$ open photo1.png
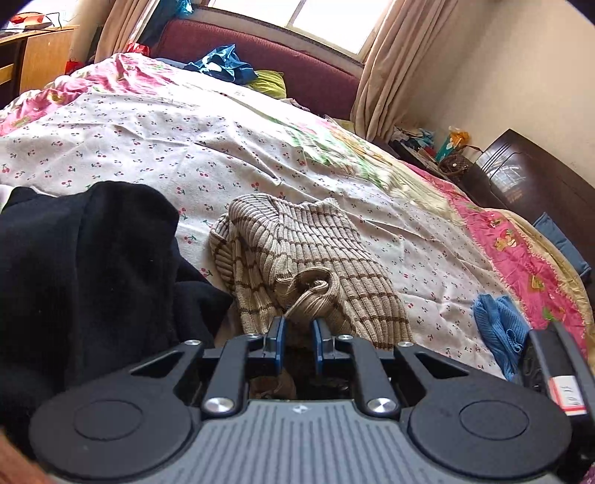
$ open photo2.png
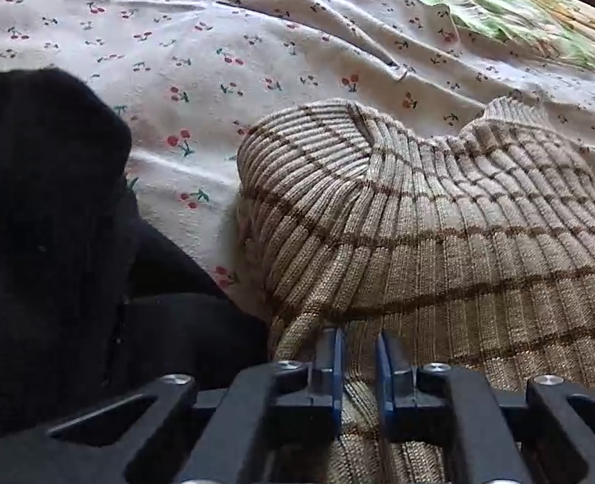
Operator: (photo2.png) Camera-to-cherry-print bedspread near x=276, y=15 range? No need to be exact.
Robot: approx. 15 inches
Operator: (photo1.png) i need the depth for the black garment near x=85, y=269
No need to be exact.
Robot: approx. 5 inches
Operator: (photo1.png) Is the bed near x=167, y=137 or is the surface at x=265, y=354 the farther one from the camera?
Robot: the bed near x=167, y=137
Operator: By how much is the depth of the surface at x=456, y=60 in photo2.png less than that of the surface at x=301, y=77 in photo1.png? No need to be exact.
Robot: 55 inches
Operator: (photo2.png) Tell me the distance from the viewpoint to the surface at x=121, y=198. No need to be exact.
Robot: approx. 6 inches
